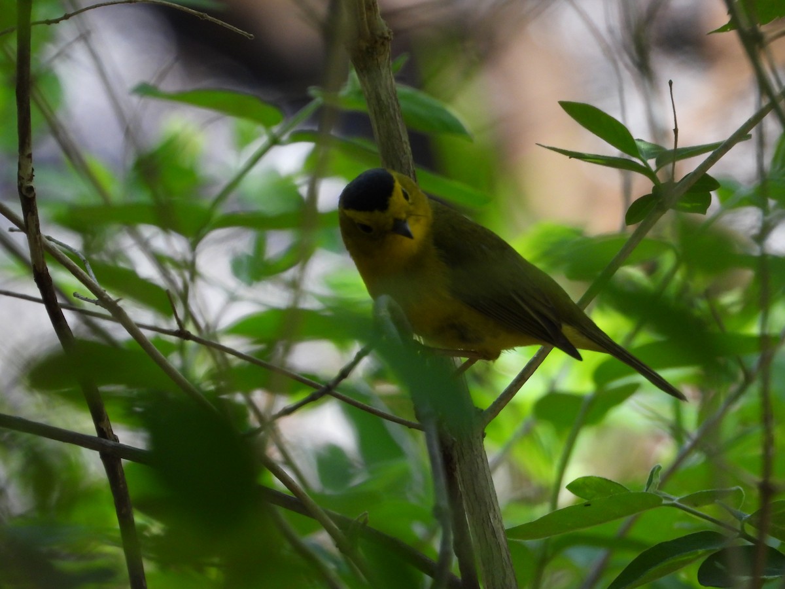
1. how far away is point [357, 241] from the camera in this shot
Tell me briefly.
0.362 m or so.
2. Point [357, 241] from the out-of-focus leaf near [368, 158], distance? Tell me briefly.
About 0.053 m, straight-line.
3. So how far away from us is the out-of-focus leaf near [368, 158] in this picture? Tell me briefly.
About 0.313 m from the camera.
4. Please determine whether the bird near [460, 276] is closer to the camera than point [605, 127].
no
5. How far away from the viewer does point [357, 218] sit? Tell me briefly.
It's about 0.353 m away.
